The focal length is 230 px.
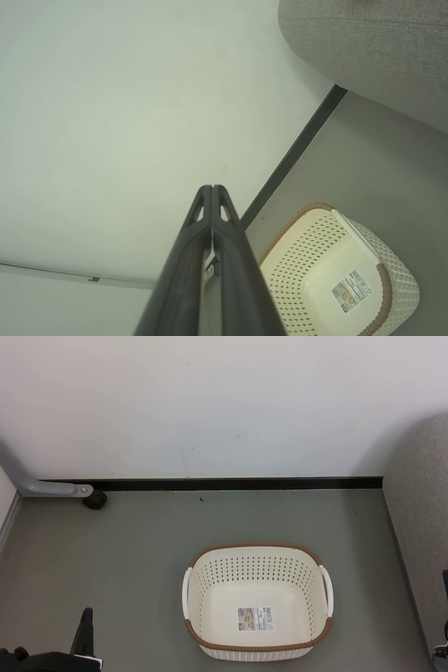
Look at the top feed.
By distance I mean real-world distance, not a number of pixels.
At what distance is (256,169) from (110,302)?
0.757 metres

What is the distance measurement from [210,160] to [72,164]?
0.384m

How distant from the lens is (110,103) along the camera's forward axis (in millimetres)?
552

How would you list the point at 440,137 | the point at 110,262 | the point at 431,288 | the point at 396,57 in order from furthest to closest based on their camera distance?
the point at 110,262 > the point at 440,137 > the point at 431,288 > the point at 396,57

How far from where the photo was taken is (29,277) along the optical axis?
77.4cm

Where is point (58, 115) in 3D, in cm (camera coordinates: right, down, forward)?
(-39.4, -12.5, 54.2)

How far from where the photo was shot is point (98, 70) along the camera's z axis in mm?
510

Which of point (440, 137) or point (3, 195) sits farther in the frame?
point (3, 195)

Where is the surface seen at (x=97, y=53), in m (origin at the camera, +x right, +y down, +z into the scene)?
(-0.268, -0.243, 0.492)

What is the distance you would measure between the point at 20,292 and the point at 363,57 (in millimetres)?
1134

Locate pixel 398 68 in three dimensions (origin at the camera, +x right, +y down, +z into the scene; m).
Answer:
(0.183, -0.105, 0.241)

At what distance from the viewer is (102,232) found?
0.779 metres

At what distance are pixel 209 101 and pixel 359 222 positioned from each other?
0.459 metres

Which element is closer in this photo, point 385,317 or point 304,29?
point 385,317

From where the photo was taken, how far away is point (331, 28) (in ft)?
0.997

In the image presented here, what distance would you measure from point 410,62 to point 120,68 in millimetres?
518

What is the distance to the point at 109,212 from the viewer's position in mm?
736

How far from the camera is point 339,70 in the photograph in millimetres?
375

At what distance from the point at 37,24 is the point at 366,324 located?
87.1cm

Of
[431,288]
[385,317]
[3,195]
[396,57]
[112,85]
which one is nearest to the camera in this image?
[396,57]

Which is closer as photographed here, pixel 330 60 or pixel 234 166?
pixel 330 60

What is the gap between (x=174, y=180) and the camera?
2.338ft

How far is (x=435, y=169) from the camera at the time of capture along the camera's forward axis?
0.406 meters
